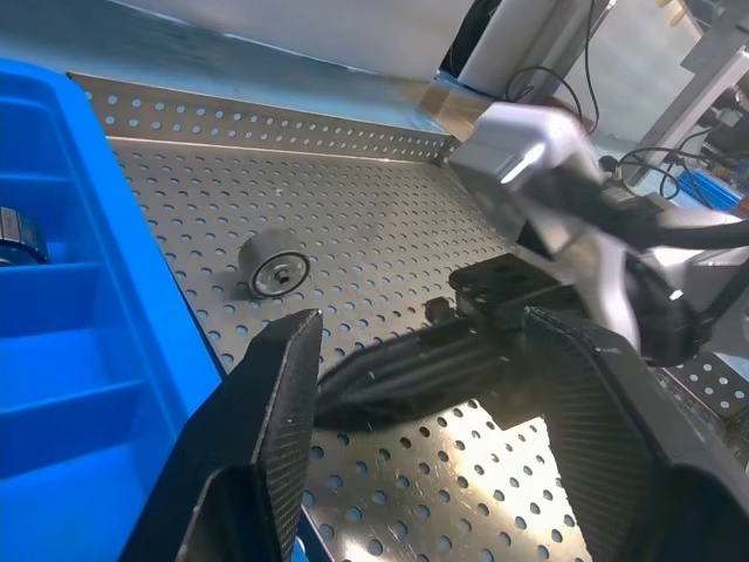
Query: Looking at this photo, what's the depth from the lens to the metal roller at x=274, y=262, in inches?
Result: 9.9 in
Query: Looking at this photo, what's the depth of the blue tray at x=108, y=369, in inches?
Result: 6.9 in
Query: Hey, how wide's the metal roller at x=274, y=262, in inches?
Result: 1.3 in
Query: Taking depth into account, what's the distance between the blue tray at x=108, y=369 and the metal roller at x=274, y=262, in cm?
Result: 10.0 cm
